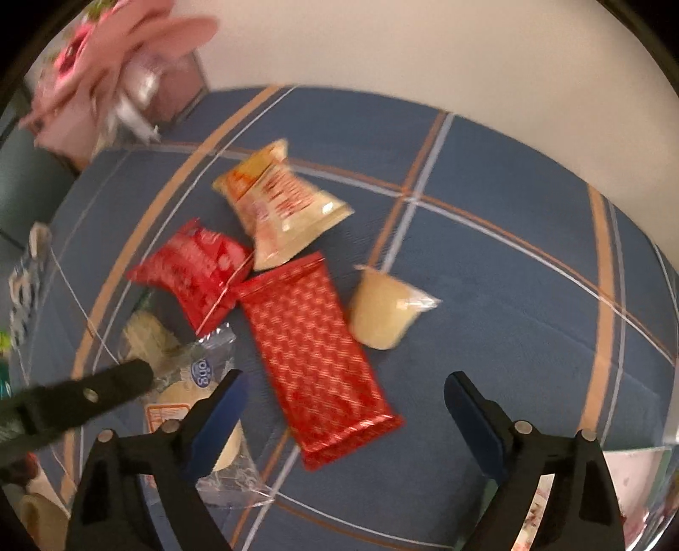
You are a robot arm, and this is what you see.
**distance from camera to the spot at <425, 112>? [meters] Format: JSON**
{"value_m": 0.225}

**distance from camera to the spot at <443, 376>? [meters] Format: JSON**
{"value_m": 0.144}

**distance from camera to the spot at <415, 100>? [meters] Format: JSON**
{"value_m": 0.231}

**distance from camera to the spot at <298, 509>? [meters] Format: JSON**
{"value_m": 0.122}

**distance from camera to the spot at <496, 335>? [meters] Format: JSON**
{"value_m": 0.149}

**distance from camera to the spot at <365, 171>? [meters] Format: JSON**
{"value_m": 0.196}

**At what distance from the camera does the spot at <447, 410> appear? [meters] Format: JSON**
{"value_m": 0.137}

**distance the spot at <425, 112> and the spot at <415, 100>
[meters] Format: JSON**
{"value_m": 0.026}

